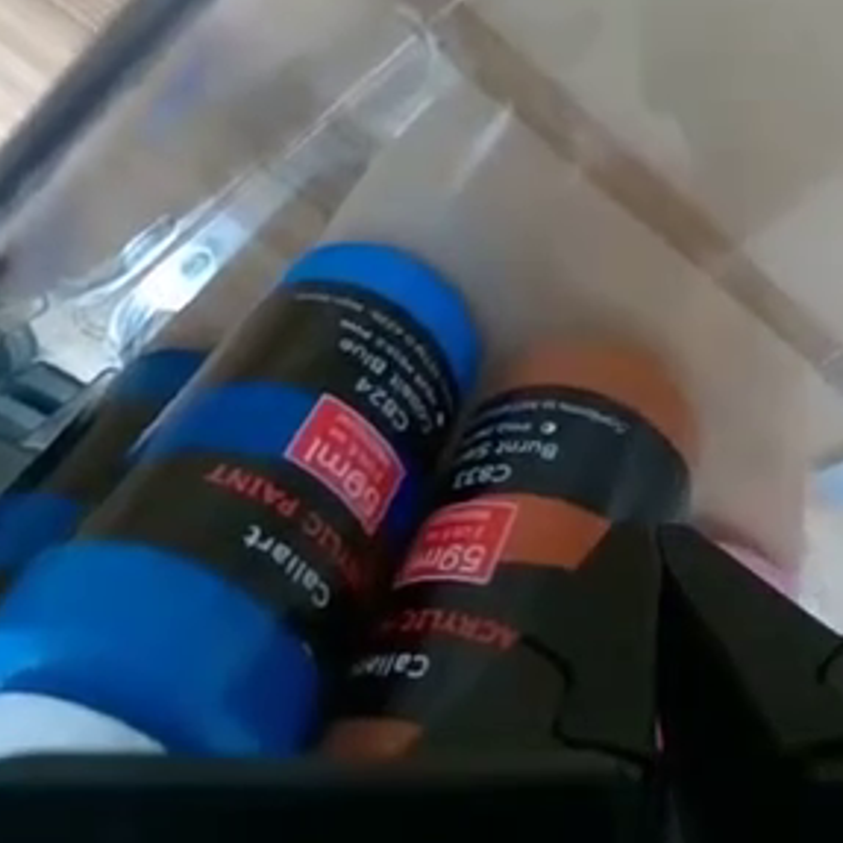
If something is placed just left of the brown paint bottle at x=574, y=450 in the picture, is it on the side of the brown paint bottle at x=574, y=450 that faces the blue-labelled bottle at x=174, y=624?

Yes.

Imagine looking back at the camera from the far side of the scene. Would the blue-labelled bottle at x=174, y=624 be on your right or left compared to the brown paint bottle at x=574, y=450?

Right.

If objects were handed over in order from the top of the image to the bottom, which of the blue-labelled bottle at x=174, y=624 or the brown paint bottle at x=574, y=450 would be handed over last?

The blue-labelled bottle.

